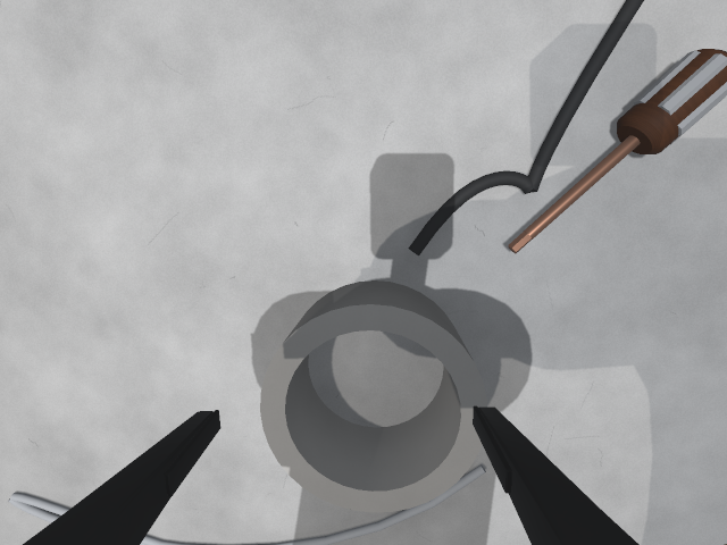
> What distance is the spot at (228, 528) from the camera at? Use a full sentence.
The estimated depth of the spot at (228, 528) from the camera is 230 mm.
> What distance is the screwdriver at (651, 123) from the camera at? Use a full sentence.
The camera sees the screwdriver at (651, 123) at a depth of 152 mm.
> Compared with the spot at (233, 523), is the spot at (123, 206) farther from the camera? (yes/no)
No.
> Distance, the spot at (123, 206) to the spot at (658, 321)? Use a full sentence.
The distance from the spot at (123, 206) to the spot at (658, 321) is 291 mm.
> What's the straight distance from the spot at (608, 419) over to the screwdriver at (651, 123)? Use a full sentence.
The screwdriver at (651, 123) lies at a distance from the spot at (608, 419) of about 153 mm.
> what depth is the spot at (394, 461) at
Use a full sentence.
The spot at (394, 461) is at a depth of 180 mm.
> I'd like the distance from the camera to the spot at (300, 162). Use a full sentence.
The scene depth at the spot at (300, 162) is 186 mm.
> Depth of the spot at (608, 419) from the viewer? Use a full sentence.
The spot at (608, 419) sits 201 mm from the camera.
